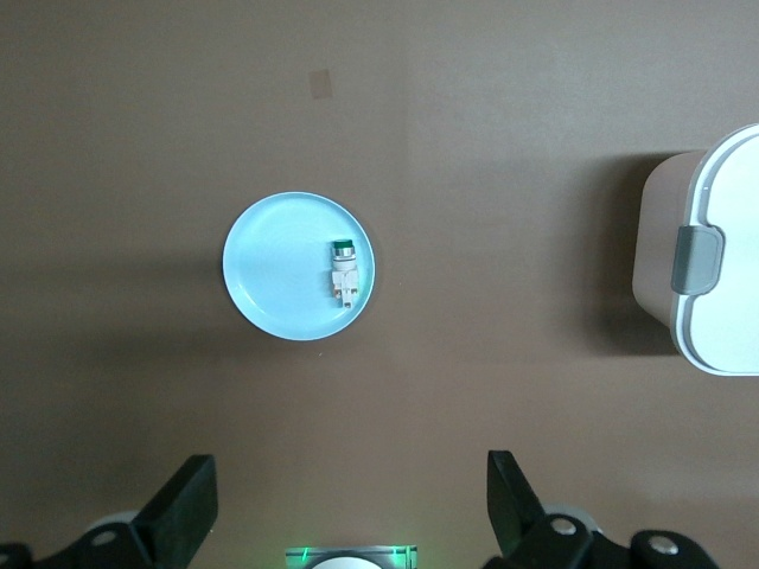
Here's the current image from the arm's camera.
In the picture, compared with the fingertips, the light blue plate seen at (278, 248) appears higher.
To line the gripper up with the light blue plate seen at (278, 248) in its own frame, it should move 4.7 inches to the left and 3.0 inches up.
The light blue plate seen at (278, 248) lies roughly 17.1 inches from the fingertips.
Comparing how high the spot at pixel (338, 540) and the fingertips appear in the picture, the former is lower.
